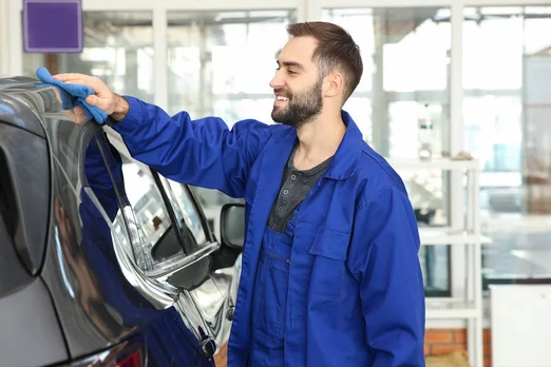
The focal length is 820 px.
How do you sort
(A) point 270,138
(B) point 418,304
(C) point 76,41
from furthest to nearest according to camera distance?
(C) point 76,41, (A) point 270,138, (B) point 418,304

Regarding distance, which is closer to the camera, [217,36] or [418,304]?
[418,304]

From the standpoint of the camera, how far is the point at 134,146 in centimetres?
234

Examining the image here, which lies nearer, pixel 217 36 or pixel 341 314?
pixel 341 314

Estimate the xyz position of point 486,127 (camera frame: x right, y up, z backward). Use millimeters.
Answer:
(1395, 374, -5437)

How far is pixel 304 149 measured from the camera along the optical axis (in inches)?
92.9

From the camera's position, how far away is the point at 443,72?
5.41m

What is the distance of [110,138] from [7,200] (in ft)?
3.31

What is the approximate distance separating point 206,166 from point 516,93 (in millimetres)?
3493

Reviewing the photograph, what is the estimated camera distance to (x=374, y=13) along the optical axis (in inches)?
212

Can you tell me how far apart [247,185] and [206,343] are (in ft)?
1.76

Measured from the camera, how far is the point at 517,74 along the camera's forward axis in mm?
5402

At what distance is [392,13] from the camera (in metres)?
5.39

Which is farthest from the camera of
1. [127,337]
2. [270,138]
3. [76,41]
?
[76,41]

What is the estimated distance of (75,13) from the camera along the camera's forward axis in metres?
5.30

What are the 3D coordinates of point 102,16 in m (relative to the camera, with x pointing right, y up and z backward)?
(-1.13, 1.10, -5.40)

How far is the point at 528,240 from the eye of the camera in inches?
213

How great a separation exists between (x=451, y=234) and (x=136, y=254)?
139 inches

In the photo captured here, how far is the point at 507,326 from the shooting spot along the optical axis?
518 cm

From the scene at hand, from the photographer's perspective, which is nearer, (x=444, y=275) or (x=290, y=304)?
(x=290, y=304)

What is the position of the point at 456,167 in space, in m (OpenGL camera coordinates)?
(1.10, 0.10, -4.99)

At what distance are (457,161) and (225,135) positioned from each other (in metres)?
2.78

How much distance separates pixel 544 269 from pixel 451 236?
87 cm
